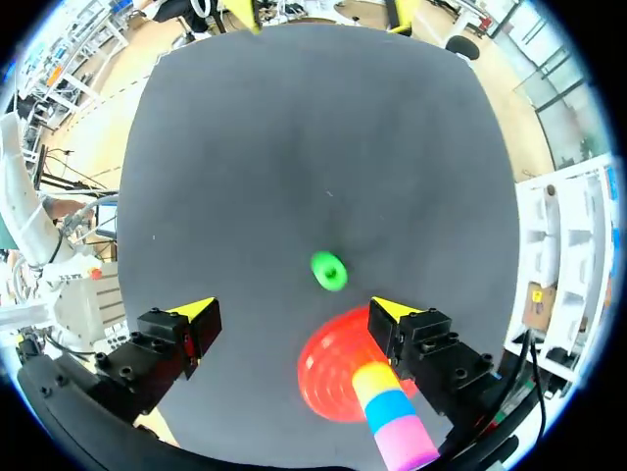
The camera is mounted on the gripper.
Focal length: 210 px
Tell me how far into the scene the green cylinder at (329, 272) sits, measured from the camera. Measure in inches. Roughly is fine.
6 inches
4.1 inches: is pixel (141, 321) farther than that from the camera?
No
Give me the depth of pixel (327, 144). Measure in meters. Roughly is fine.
0.22 meters
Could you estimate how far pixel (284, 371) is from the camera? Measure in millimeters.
200 millimeters
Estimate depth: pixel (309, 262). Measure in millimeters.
209 millimeters
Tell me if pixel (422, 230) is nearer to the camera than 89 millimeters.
No
